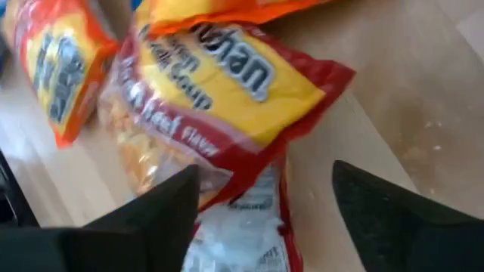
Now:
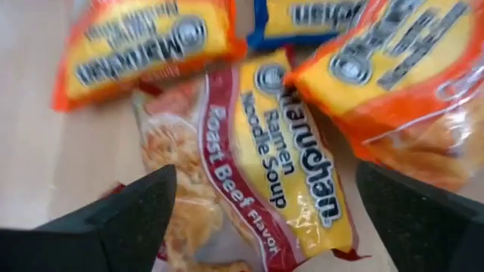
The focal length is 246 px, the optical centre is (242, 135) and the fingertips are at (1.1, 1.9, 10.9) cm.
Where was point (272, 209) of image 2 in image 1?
[202, 114]
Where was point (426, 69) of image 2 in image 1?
out of view
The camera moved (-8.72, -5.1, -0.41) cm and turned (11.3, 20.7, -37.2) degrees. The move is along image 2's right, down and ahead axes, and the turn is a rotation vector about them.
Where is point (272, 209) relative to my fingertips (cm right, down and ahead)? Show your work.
In image 1: (202, 114)
Lens distortion: small
Without the rotation = (202, 114) rotated by (-11.3, -20.7, 37.2) degrees = (116, 107)
Disparity in x = 116 - 272 = -156 px
Pixels from centre = 116 - 242 = -126 px
Depth = (focal length × move right - pixels from centre × move ahead) / disparity = (246 × (-8.72) - (-126) × (-0.41)) / (-156) = (-2145.12 - 51.66) / (-156) = -2196.78 / (-156) = 14.1 cm
Right of the camera = (x - centre x) × depth / focal length = (272 - 242) × 14.1 / 246 = 1.7 cm
Down from the camera = (y - centre y) × depth / focal length = (209 - 135) × 14.1 / 246 = 4.2 cm
Offset = (right, down, depth) - fingertips = (1.7, 4.2, 14.1) - (1.1, 1.9, 10.9) = (0.6, 2.3, 3.2) cm
Is that point where the fingertips would close? no
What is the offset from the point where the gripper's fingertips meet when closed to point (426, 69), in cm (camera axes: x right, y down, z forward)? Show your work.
In image 1: out of view, so can't triangulate
Depth by eye ≈ 13.1 cm
Right of the camera = (x - centre x) × depth / focal length = (426 - 242) × 13.1 / 246 = 9.8 cm
Down from the camera = (y - centre y) × depth / focal length = (69 - 135) × 13.1 / 246 = -3.5 cm
Offset = (right, down, depth) - fingertips = (9.8, -3.5, 13.1) - (1.1, 1.9, 10.9) = (8.7, -5.4, 2.2) cm
Is that point where the fingertips would close? no
